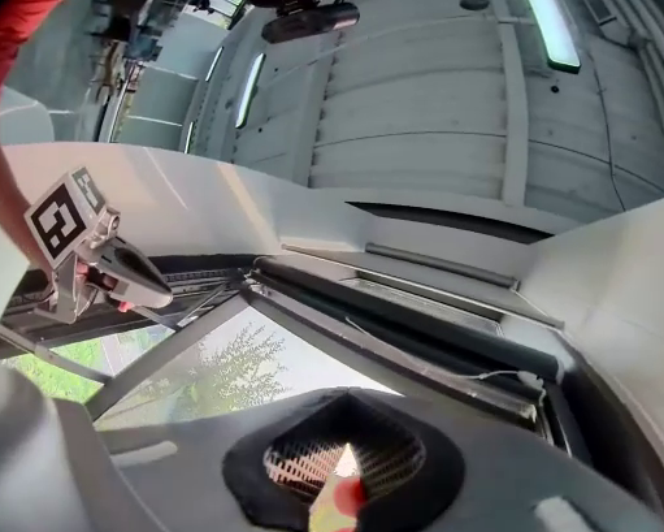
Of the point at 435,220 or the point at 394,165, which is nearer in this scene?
the point at 435,220

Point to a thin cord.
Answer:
(485, 376)

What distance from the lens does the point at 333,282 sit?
39.7 cm

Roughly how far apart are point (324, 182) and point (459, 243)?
4.372 feet

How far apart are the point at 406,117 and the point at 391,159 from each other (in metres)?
0.359

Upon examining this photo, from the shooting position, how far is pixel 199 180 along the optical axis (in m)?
0.408

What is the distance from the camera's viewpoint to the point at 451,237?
0.834 meters

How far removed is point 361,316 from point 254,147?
305.5 cm

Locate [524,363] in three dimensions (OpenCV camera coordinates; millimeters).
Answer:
(254, 121, 172)

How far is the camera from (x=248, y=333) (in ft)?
1.408

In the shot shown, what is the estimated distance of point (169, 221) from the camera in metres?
0.379

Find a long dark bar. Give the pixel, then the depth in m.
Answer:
[428,328], 0.262 m

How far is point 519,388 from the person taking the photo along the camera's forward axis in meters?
0.152

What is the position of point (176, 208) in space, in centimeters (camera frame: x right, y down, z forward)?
(-34.9, -13.6, 38.4)

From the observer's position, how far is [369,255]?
0.977m

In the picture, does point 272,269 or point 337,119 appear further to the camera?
point 337,119

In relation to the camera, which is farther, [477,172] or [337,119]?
[337,119]

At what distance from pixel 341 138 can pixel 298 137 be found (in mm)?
400

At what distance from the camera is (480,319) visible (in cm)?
69.1
